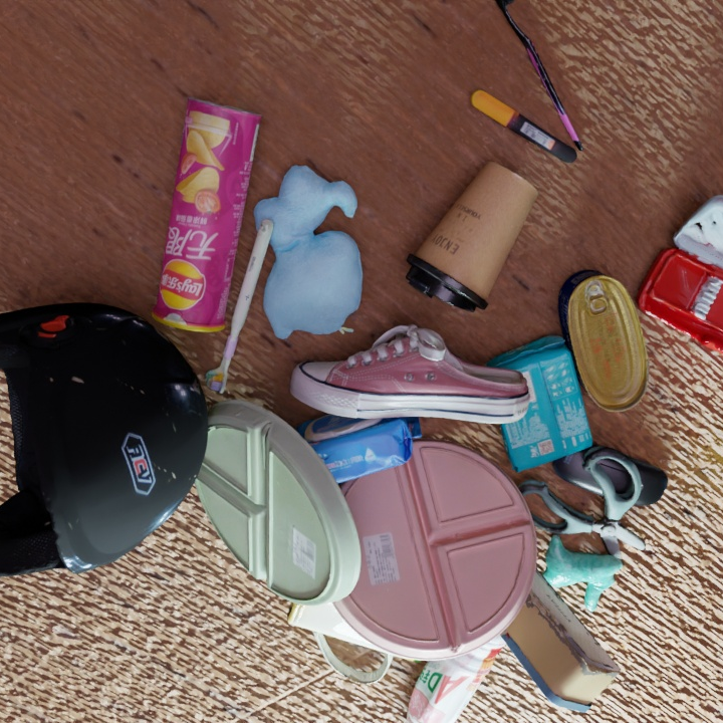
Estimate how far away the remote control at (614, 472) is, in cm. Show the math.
Edge pixels: (556, 459), (658, 500)
Physical size across the line of sight ≈ 12.1 cm
Size in the image = √((658 − 556)² + (500 − 459)²) = 110 px
Focal length ≈ 920 px
Distance = focal length × physical size ÷ size in the image = 920 × 12.1 ÷ 110 = 101.2 cm
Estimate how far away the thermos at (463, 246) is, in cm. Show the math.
Edge pixels: (499, 164), (437, 298)
Physical size across the line of sight ≈ 14.5 cm
Size in the image = √((499 − 437)² + (298 − 164)²) = 148 px
Distance = focal length × physical size ÷ size in the image = 920 × 14.5 ÷ 148 = 90.1 cm
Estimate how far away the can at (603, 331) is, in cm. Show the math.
Edge pixels: (586, 269), (623, 410)
Physical size across the line of sight ≈ 15.2 cm
Size in the image = √((623 − 586)² + (410 − 269)²) = 146 px
Distance = focal length × physical size ÷ size in the image = 920 × 15.2 ÷ 146 = 95.8 cm
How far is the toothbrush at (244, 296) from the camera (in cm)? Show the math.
Edge pixels: (265, 218), (212, 391)
Physical size across the line of sight ≈ 17.9 cm
Size in the image = √((265 − 212)² + (391 − 218)²) = 181 px
Distance = focal length × physical size ÷ size in the image = 920 × 17.9 ÷ 181 = 91.0 cm
